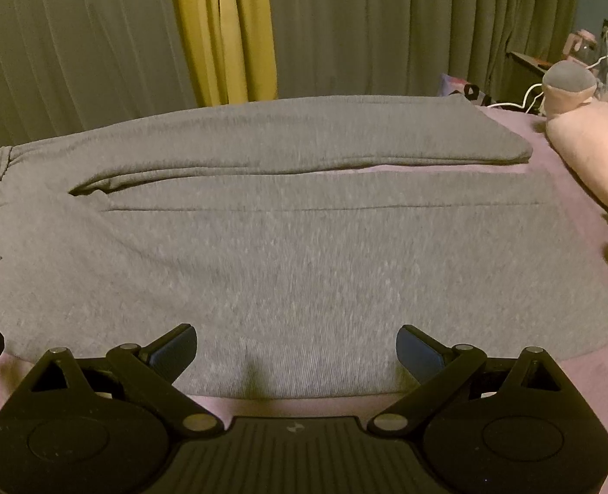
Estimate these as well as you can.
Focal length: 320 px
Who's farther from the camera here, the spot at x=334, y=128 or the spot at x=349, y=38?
The spot at x=349, y=38.
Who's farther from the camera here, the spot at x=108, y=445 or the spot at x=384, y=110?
The spot at x=384, y=110.
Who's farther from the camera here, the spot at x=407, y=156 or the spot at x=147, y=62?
The spot at x=147, y=62.
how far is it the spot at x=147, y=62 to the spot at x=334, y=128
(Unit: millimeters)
958 mm.
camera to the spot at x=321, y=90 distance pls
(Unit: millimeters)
1187 mm.
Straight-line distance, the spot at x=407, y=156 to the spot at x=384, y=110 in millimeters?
144 mm.
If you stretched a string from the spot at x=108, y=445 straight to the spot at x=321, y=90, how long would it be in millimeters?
1328 mm.
